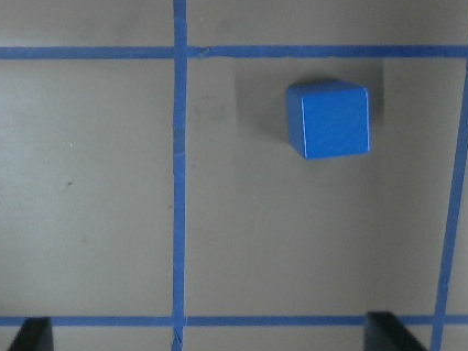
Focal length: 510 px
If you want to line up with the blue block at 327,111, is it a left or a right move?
right
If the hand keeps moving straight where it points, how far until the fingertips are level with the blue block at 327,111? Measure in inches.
8.7 in
